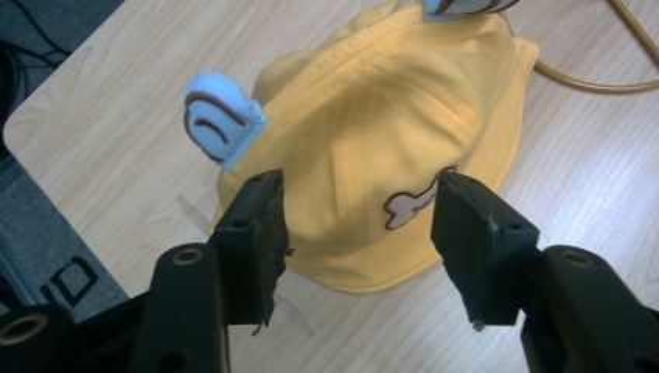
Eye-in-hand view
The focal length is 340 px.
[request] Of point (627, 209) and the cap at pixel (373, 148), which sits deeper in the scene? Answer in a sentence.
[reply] My answer is point (627, 209).
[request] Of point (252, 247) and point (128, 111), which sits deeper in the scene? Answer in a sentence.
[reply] My answer is point (128, 111).
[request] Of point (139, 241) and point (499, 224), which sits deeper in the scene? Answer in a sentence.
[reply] My answer is point (139, 241).
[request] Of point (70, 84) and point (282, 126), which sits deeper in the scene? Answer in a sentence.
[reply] My answer is point (70, 84).
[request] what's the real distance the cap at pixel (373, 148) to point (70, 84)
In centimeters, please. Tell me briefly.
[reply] 32.3cm
